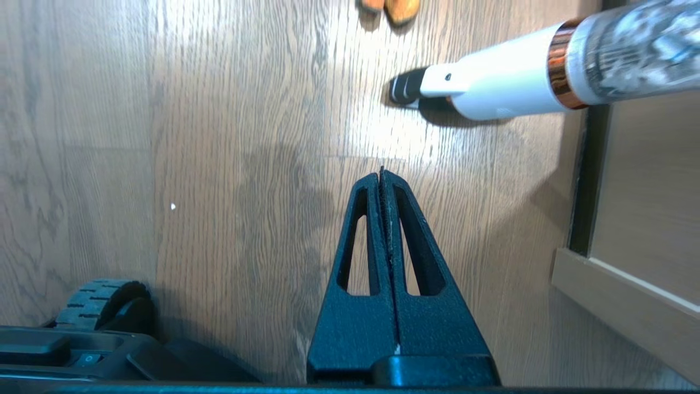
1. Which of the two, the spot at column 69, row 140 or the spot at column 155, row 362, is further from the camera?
spot at column 69, row 140
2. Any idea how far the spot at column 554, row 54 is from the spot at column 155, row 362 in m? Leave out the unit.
0.463
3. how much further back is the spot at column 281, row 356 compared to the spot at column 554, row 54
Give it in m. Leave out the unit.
0.266
